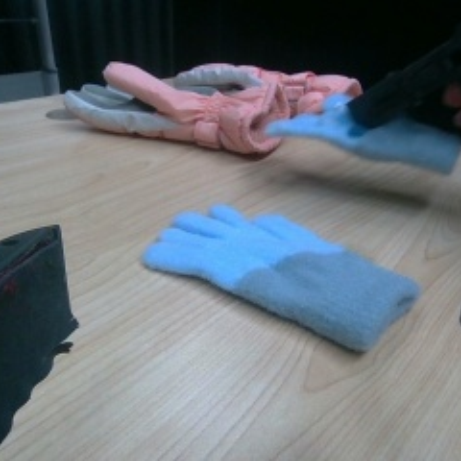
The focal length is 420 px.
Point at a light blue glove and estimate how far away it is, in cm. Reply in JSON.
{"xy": [262, 256], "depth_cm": 21.6}
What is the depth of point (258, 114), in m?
0.347
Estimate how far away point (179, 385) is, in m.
0.158
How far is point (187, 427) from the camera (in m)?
0.144
